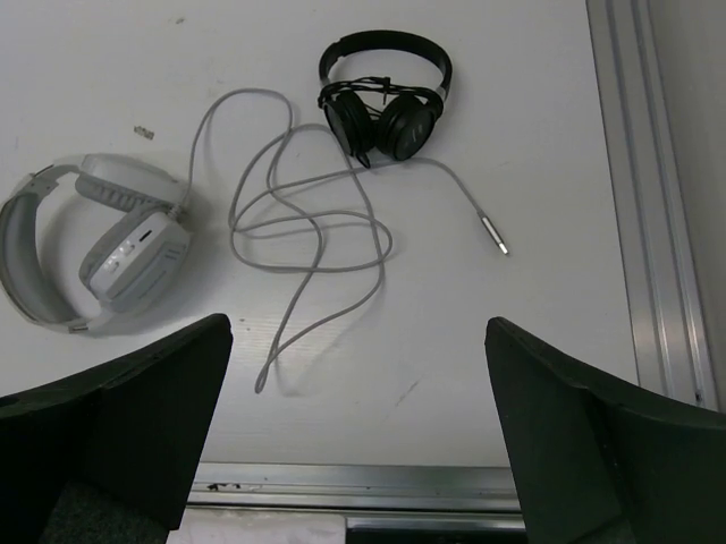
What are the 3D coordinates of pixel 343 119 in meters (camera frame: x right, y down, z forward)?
(-0.031, -0.156, 0.466)

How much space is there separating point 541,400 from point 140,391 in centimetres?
8.7

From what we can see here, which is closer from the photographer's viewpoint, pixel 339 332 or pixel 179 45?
pixel 339 332

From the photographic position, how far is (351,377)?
46.3cm

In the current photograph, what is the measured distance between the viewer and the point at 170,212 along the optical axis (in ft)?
1.463

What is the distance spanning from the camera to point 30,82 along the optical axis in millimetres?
590

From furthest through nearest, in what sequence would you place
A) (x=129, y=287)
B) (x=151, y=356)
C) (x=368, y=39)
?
(x=368, y=39), (x=129, y=287), (x=151, y=356)

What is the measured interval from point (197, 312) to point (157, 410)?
1.381 ft

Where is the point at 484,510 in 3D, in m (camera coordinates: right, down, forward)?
(0.107, 0.232, 0.422)

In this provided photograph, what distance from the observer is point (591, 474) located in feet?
0.254

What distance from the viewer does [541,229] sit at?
0.481 metres

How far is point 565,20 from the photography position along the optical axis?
1.765 feet

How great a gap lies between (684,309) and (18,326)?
2.424 ft

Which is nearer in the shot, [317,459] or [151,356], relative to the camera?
[151,356]

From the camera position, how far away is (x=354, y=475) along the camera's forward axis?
441 millimetres

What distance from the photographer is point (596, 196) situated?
0.484 m

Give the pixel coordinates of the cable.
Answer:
(492, 234)

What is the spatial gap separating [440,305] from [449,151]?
17.9cm
